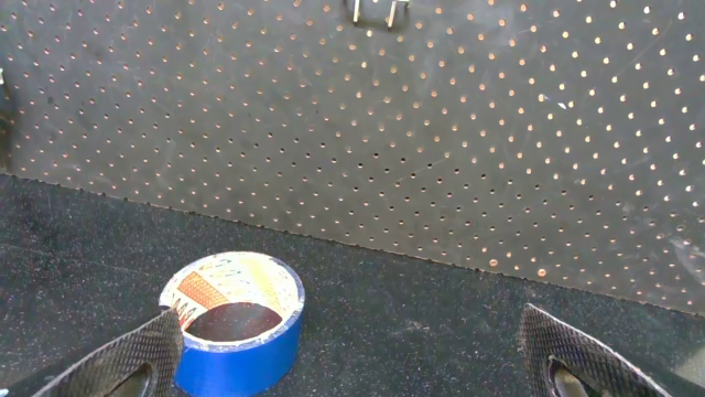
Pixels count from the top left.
Q1. Would shoving the tape roll located at (234, 367) rightward bring it closer to the middle of the picture?
A) no
B) yes
A1. B) yes

Q2. Which direction, left or right, do you sweep the tape roll located at (234, 367) to get it farther from the gripper, as the camera sees it?
A) left
B) right
A2. A) left

